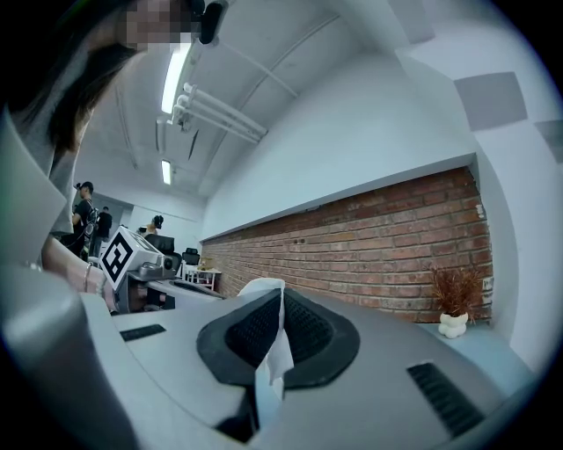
Depth of point <242, 280> from the viewer?
Approx. 1.52 m.
What's the distance between point <181, 301> and point <331, 227>?
Approx. 0.83 m.
Would point <244, 118> be more than 0.8 m from the camera in this shot? True or false?
True.
Depth-wise, point <181, 301> or point <380, 163>: which comes first?
Point <181, 301>.
